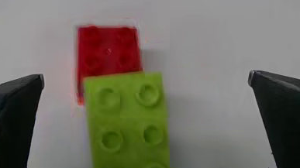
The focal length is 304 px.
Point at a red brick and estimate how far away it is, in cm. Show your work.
Pixel: (108, 52)
Edges: (77, 65), (141, 65)
Size in pixels = 141 - 77 = 64 px
True size: about 3.0 cm
Depth = focal length * true size / size in pixels = 304 * 3.0 / 64 = 14.2 cm
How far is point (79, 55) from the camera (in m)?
0.142
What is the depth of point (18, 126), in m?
0.080
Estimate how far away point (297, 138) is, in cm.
7.7
